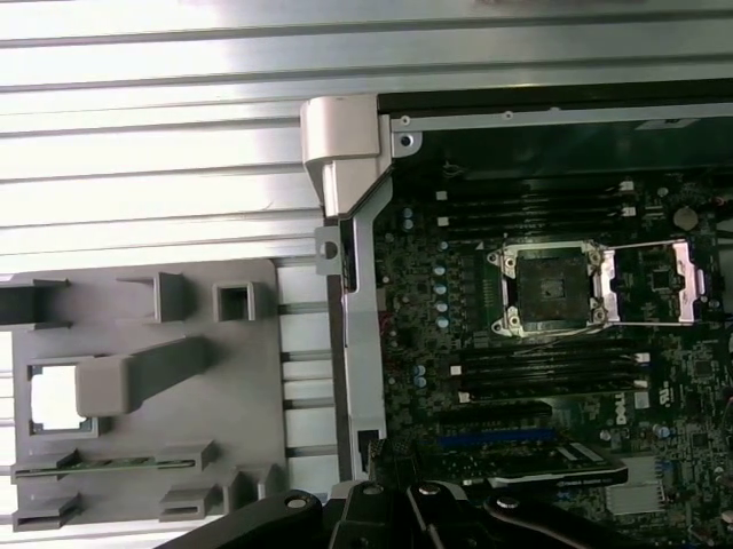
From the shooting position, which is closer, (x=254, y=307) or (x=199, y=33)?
(x=254, y=307)

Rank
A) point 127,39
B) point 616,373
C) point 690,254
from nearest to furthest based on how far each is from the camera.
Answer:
point 690,254, point 616,373, point 127,39

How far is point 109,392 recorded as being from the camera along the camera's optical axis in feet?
0.764

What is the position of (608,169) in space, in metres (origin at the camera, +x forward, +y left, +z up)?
(0.360, -0.195, 0.087)

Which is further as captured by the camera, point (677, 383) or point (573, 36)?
point (573, 36)

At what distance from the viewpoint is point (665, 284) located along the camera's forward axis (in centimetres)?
36.9

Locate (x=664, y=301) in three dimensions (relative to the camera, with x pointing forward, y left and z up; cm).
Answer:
(36.8, -24.6, -1.8)

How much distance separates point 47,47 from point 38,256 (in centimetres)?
18.0

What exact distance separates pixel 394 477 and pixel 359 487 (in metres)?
0.026

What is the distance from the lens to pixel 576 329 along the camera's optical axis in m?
0.363

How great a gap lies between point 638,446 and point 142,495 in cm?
40.4

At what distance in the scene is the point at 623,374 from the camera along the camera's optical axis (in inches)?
14.01

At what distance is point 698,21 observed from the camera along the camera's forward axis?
39.8 centimetres

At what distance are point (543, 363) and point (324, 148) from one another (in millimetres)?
254

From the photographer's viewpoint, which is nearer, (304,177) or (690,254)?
(690,254)

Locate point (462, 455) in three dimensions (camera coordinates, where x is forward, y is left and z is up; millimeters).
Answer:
(325, -70, -127)

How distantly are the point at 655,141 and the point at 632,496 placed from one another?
0.272m

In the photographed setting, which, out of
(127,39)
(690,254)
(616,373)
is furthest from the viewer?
(127,39)

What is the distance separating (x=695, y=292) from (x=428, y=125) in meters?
0.234

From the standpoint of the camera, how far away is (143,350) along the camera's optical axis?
0.277 m

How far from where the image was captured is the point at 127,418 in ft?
1.213

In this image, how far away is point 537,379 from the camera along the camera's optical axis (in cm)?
36.0

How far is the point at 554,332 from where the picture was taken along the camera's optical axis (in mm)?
363
